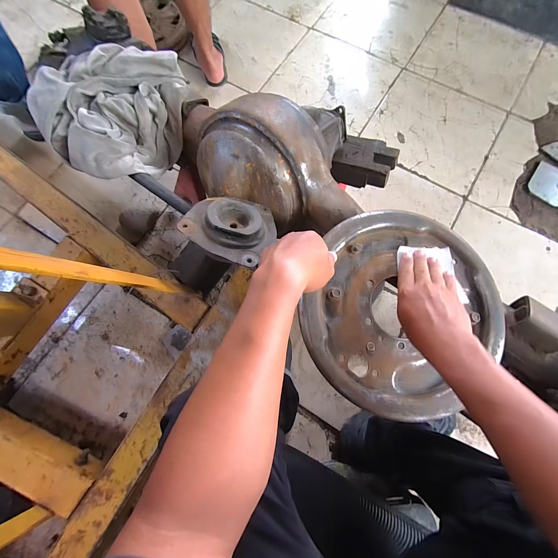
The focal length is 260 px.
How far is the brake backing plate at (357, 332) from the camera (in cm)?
38.5
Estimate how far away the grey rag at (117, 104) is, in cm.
48.8
